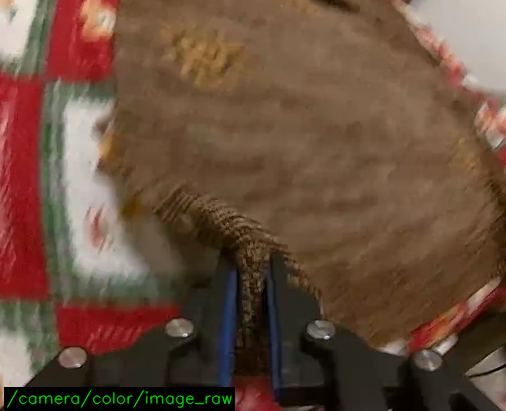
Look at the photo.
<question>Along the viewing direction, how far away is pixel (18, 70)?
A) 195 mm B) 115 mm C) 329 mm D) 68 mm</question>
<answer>B</answer>
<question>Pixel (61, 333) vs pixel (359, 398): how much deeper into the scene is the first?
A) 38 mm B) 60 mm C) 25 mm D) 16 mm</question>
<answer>A</answer>
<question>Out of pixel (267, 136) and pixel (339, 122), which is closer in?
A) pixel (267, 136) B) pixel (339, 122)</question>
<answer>A</answer>
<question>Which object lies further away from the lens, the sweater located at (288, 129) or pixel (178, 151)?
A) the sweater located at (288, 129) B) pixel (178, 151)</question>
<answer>A</answer>
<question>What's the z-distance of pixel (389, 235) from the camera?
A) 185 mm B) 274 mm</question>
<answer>A</answer>
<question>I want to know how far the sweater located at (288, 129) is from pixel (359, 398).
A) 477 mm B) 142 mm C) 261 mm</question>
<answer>B</answer>
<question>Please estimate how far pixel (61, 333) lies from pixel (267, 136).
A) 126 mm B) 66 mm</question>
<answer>A</answer>
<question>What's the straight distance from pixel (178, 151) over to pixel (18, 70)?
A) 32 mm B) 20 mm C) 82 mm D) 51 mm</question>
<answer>C</answer>
